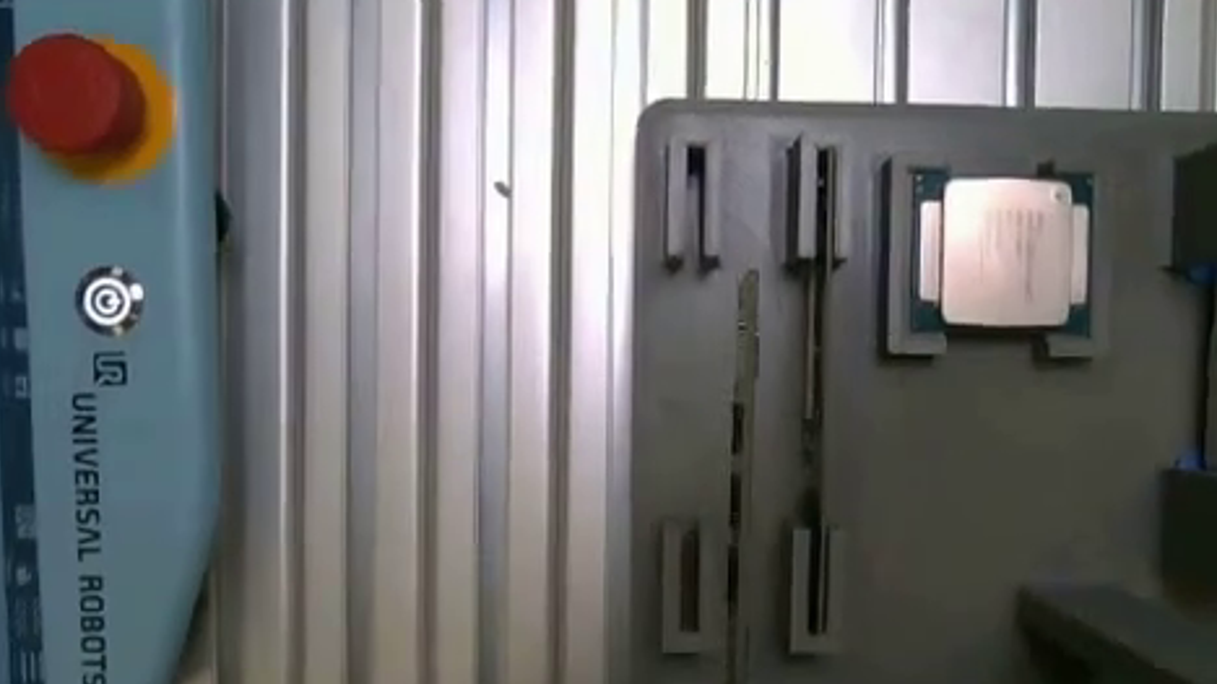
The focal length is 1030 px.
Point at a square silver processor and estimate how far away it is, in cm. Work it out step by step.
Position in the image: (1005, 243)
Opposite edges: (921, 252), (1088, 252)
Size in pixels = 1088 - 921 = 167 px
True size ≈ 4.9 cm
Depth = focal length × true size / size in pixels = 1030 × 4.9 / 167 = 30.2 cm
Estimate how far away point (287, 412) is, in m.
0.312
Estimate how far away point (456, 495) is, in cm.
31.4
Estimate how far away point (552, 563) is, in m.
0.316
